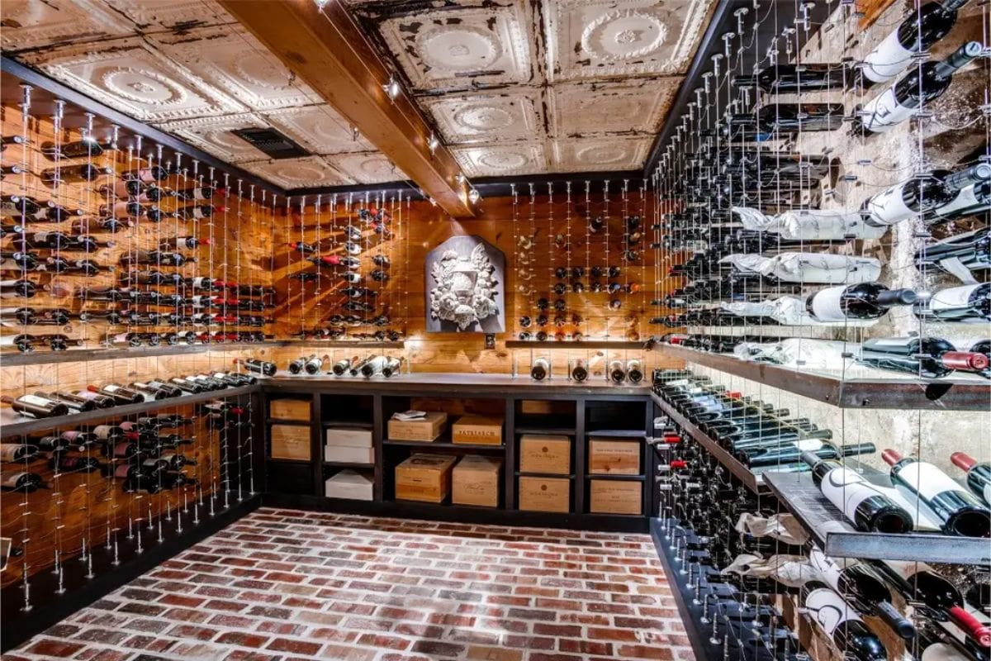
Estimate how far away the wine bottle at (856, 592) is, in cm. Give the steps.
Edges: (813, 548), (916, 632)
Physical size ≈ 37.0 cm
Size in pixels = √((916 - 813)² + (632 - 548)²) = 133 px
Focal length ≈ 470 px
Distance = focal length × physical size / size in pixels = 470 × 37.0 / 133 = 130.8 cm
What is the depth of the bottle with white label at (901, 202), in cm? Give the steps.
Edges: (859, 212), (950, 173)
Physical size ≈ 23.7 cm
Size in pixels = √((950 - 859)² + (212 - 173)²) = 99 px
Distance = focal length × physical size / size in pixels = 470 × 23.7 / 99 = 112.5 cm
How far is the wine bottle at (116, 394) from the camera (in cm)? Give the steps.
Edges: (88, 386), (141, 402)
Physical size ≈ 37.4 cm
Size in pixels = √((141 - 88)² + (402 - 386)²) = 55 px
Distance = focal length × physical size / size in pixels = 470 × 37.4 / 55 = 319.6 cm
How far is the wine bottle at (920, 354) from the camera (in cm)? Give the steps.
Edges: (850, 357), (990, 357)
Physical size ≈ 34.3 cm
Size in pixels = 990 - 850 = 140 px
Distance = focal length × physical size / size in pixels = 470 × 34.3 / 140 = 115.1 cm
